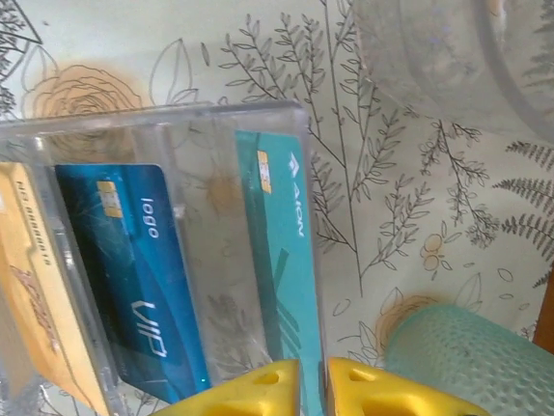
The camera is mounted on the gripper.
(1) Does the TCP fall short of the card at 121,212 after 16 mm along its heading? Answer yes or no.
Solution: yes
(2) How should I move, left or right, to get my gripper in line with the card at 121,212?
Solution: left
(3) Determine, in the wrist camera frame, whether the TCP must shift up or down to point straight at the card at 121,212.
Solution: up
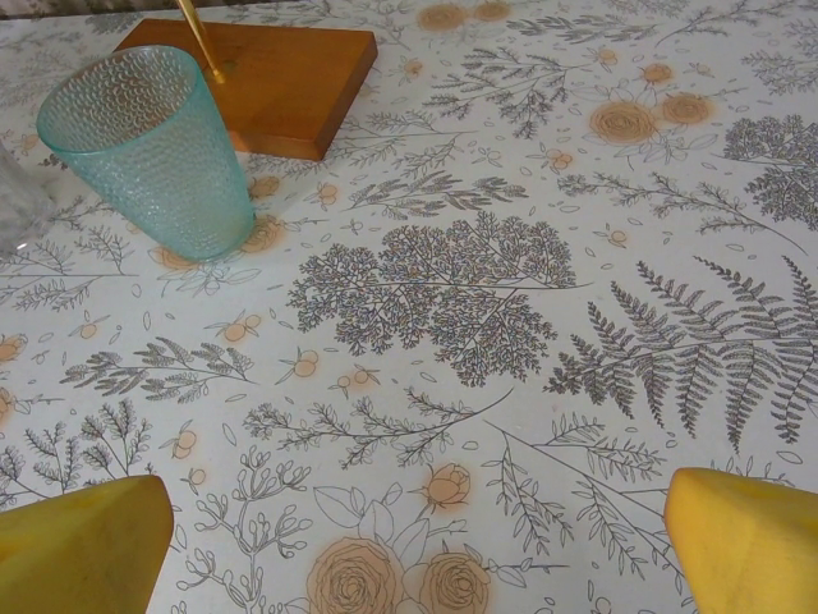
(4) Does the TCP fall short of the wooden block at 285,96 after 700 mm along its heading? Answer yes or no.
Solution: no
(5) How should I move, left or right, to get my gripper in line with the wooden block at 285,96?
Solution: left
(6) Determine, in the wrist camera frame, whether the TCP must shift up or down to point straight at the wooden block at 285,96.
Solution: up
